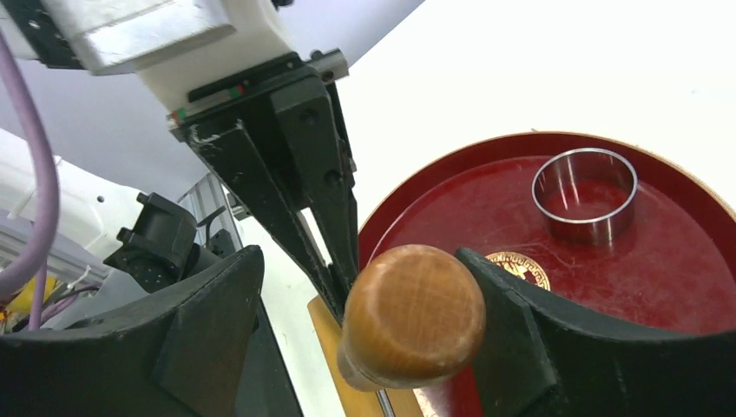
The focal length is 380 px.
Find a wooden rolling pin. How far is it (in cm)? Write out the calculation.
Position in the image: (412, 313)
Edge pixels: (411, 244), (411, 388)
Apparent size = 388 - 244 = 144 px
Real size ≈ 3.2 cm
Depth = focal length × real size / apparent size = 380 × 3.2 / 144 = 8.4 cm
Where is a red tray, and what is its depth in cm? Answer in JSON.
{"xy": [677, 261], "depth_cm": 25.7}
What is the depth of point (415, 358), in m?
0.077
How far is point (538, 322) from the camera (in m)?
0.079
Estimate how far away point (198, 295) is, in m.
0.092
